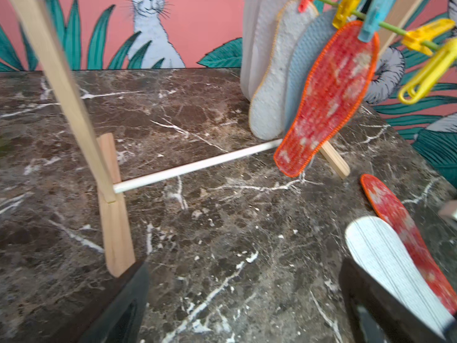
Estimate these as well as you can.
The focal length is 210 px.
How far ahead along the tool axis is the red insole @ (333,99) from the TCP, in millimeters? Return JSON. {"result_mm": 214}
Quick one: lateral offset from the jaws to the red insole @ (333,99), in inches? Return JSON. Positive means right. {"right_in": 4.8}
